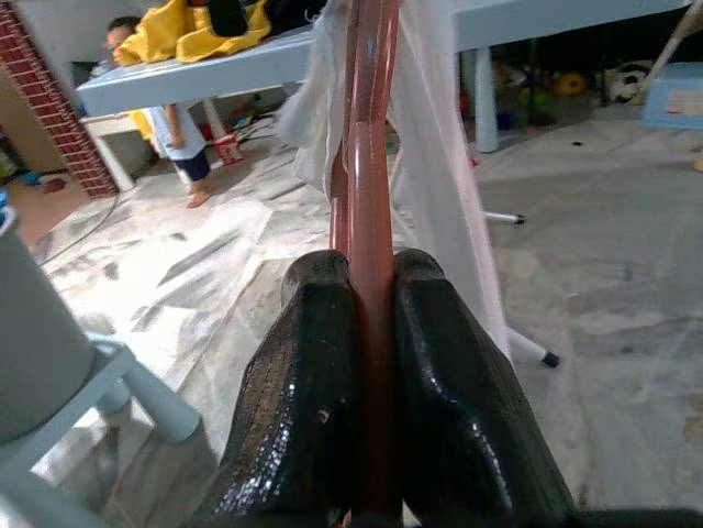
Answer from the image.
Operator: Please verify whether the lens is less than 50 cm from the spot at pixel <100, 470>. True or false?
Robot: False.
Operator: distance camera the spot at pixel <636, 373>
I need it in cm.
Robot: The spot at pixel <636, 373> sits about 86 cm away.
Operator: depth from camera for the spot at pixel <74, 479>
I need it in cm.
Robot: Roughly 100 cm.
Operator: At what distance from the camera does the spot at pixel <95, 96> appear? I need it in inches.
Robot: Depth: 26 in.
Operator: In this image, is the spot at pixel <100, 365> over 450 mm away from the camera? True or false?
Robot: True.
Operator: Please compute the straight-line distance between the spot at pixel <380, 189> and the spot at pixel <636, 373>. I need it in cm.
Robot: approx 97 cm
